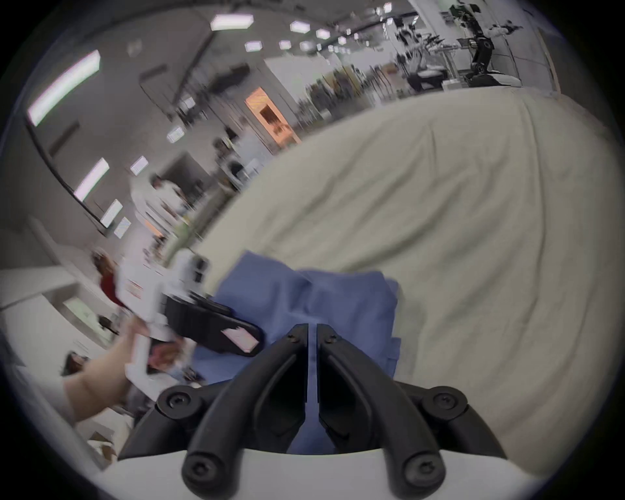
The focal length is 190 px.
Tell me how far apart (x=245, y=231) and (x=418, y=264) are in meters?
0.460

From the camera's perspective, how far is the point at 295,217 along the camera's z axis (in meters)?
0.383

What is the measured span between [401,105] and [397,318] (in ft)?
2.753

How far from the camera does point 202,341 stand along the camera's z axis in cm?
14.6

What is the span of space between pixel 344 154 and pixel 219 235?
21.38 inches

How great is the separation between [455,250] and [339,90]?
7249 millimetres

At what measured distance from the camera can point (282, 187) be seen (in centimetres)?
58.4

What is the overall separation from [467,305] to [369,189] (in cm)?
23.6

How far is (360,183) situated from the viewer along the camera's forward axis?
0.329 meters

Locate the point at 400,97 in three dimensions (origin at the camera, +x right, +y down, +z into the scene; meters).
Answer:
(1.720, -2.998, 2.551)

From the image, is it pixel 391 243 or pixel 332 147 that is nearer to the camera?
pixel 391 243

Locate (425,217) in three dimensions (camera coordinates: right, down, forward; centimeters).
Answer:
(13.9, -4.1, 19.9)

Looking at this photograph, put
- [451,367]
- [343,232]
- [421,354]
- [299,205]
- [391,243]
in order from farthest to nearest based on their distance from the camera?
1. [299,205]
2. [343,232]
3. [391,243]
4. [421,354]
5. [451,367]

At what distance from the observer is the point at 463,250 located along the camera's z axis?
14.7 centimetres

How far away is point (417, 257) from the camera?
0.578 ft

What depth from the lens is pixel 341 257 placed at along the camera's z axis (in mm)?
241

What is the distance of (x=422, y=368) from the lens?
11.2cm

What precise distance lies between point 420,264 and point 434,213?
2.97 inches

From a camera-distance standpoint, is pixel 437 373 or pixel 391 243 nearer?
pixel 437 373

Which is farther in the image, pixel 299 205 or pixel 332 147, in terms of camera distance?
pixel 332 147

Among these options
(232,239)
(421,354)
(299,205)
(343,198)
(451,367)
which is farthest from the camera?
(232,239)

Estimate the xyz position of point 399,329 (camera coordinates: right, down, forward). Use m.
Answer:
(0.078, 0.071, 0.145)

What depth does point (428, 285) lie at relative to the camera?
152mm
